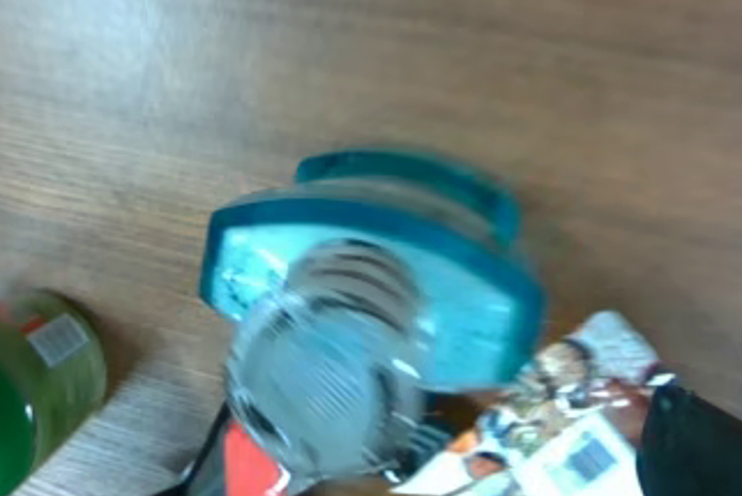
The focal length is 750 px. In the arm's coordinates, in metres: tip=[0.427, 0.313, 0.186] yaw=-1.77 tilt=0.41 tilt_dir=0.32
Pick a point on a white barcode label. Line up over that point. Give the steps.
White barcode label: at (61, 340)
Going straight down, the gripper lands at: (309, 361)
Error right in the image: about -0.126 m
Error up in the image: about -0.056 m (measured in the arm's xy plane; from this camera angle, the point appears above the landing spot)
Image right, in the arm's axes = (cos(yaw), sin(yaw)) = (cos(-1.77), sin(-1.77)) = (-0.198, -0.980)
Image up, in the arm's axes = (-sin(yaw), cos(yaw)) = (0.980, -0.198)
Move = error right * image right + error up * image up = -0.126 * (-0.198, -0.980) + (-0.056) * (0.980, -0.198) = (-0.030, 0.135) m
Goal = tip + move = (0.427, 0.313) + (-0.030, 0.135) = (0.397, 0.448) m
Length of the move = sqrt((-0.030)^2 + 0.135^2) = 0.138 m
Lined up already (within 0.02 m)? 0.138 >= 0.02, so no
